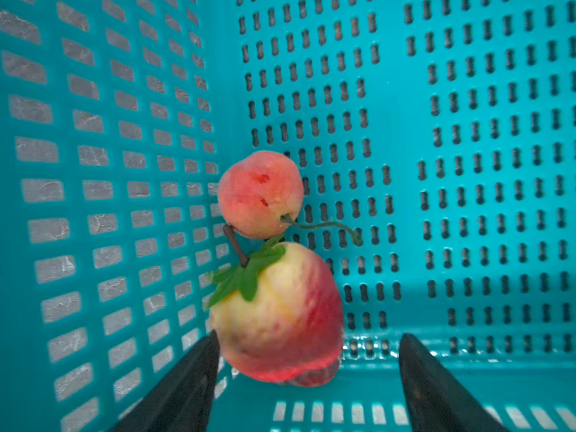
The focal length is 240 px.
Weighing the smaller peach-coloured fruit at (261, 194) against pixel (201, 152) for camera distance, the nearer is the smaller peach-coloured fruit at (261, 194).
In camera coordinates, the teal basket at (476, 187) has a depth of 12.2 cm.
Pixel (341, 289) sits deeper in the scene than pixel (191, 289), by 2.1 cm.
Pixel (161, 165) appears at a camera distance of 11.0 cm.
